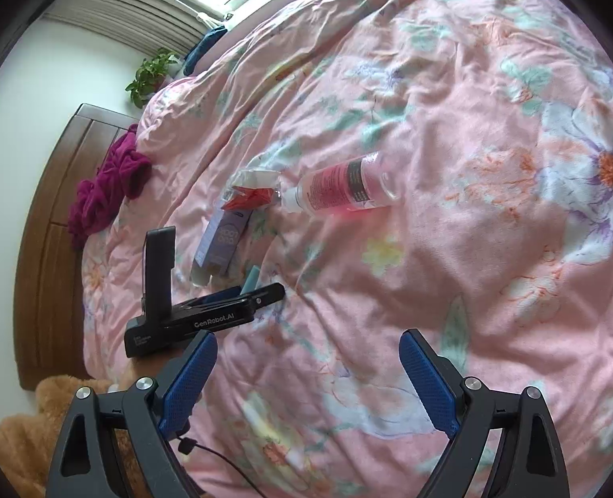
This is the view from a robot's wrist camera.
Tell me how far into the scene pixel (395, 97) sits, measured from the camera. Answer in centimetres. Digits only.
21.5
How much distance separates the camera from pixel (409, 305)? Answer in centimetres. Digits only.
16.9
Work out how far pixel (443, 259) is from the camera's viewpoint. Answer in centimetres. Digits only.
15.2
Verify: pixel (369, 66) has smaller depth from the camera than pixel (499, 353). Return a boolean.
false
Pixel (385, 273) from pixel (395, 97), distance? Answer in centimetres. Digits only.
19.0
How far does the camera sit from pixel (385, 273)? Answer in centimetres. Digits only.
18.4
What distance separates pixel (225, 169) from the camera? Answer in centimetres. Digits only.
39.7
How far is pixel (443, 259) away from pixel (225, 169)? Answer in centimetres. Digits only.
37.1
